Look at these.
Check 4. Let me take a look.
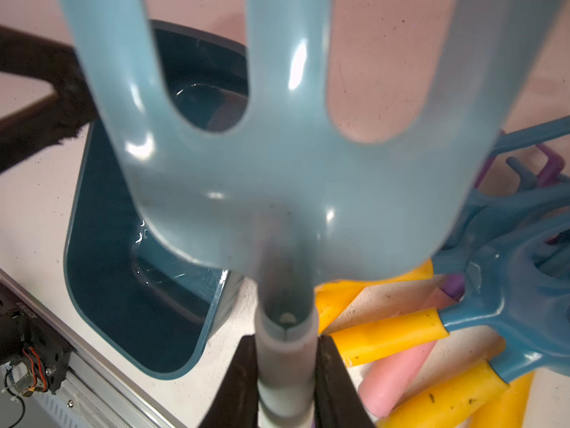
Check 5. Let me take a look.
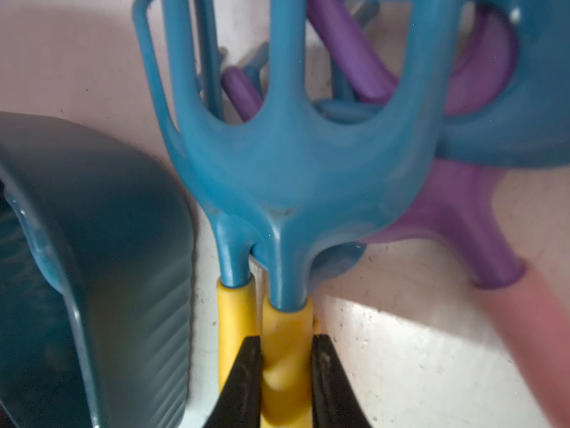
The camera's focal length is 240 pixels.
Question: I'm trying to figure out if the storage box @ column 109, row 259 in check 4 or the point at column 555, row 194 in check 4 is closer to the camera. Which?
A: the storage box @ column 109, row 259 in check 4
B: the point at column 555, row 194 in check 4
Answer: B

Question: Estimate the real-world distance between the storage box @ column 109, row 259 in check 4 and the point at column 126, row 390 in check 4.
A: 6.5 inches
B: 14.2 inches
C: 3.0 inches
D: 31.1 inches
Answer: A

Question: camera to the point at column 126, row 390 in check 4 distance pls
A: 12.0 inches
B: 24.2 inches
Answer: A

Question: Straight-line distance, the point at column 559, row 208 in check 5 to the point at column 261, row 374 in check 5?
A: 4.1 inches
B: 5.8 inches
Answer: A

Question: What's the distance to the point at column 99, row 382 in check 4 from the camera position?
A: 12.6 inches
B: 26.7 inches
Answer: A

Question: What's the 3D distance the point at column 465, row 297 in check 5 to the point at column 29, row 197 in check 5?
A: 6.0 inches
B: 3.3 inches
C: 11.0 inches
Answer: A

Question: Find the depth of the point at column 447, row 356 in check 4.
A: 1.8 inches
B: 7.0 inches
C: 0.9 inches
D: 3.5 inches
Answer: B

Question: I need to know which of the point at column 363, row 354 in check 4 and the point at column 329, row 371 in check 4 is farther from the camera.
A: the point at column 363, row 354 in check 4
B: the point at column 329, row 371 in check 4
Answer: A

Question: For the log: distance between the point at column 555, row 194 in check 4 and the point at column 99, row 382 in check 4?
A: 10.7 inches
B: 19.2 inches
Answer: B

